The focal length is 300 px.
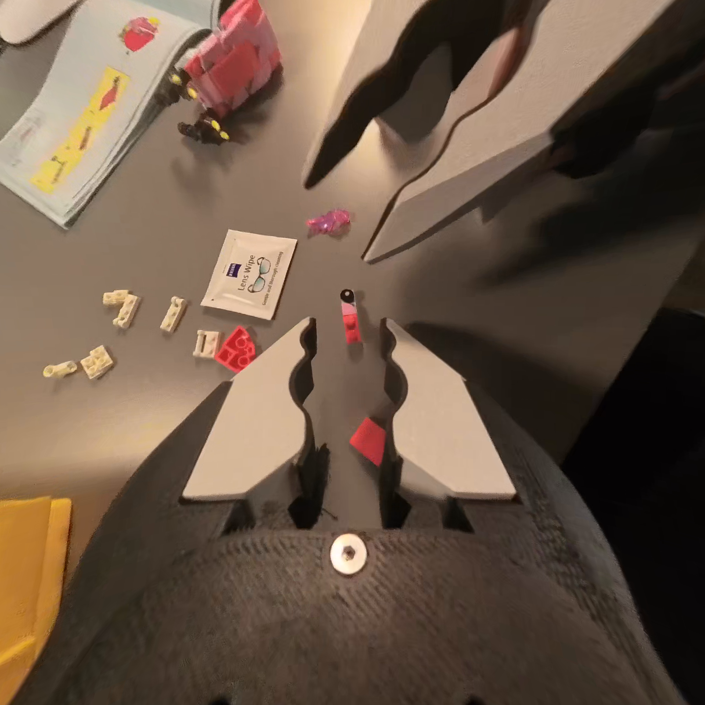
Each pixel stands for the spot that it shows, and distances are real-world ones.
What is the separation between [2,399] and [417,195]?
296 mm

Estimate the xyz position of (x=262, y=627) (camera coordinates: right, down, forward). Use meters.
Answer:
(-0.013, 0.039, 0.042)

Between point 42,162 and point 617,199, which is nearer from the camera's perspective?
point 617,199

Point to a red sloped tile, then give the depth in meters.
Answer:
(368,440), 0.152 meters

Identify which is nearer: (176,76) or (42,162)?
(176,76)

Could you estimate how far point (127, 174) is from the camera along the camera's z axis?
8.93 inches

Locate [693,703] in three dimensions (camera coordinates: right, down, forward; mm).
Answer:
(147, 151, 128)

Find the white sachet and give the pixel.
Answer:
(250,274)

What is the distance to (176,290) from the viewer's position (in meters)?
0.198

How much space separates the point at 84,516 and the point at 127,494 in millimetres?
174

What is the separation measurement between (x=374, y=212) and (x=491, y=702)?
19.7 centimetres

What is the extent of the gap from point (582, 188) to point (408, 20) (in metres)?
0.131

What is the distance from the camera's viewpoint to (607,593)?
4.9 centimetres

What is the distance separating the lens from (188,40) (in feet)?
0.746

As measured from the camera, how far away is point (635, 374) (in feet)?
0.741

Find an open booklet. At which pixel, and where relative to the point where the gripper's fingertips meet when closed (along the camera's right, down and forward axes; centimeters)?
(76, 126), offset (-22.8, -17.2, 9.2)

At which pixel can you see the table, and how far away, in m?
(133, 419), 0.184 m

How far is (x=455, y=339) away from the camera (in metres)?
0.160

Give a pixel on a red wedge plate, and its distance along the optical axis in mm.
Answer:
[235,349], 179 mm

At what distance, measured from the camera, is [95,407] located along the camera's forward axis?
0.625 ft

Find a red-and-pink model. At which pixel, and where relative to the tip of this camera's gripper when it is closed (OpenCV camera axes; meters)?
(232,57), offset (-0.078, -0.177, 0.040)

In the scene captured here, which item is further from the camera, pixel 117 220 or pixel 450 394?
pixel 117 220

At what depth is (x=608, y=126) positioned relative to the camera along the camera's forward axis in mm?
90
